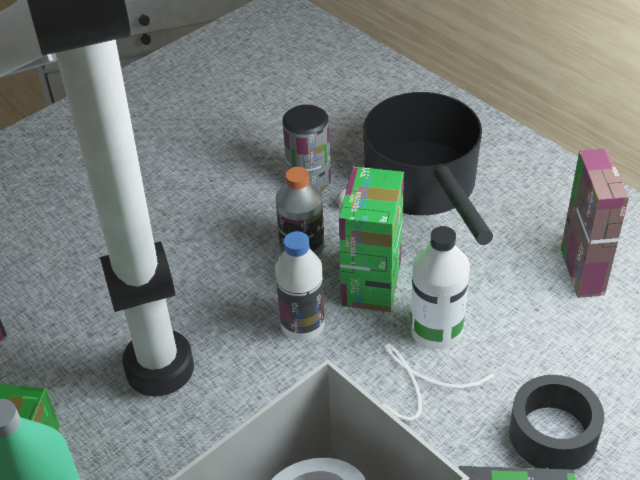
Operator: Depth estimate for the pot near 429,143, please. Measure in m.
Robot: 1.58m
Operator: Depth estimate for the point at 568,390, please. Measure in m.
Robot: 1.21m
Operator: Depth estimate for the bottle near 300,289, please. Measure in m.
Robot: 1.26m
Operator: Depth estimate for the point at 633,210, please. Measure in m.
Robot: 1.47m
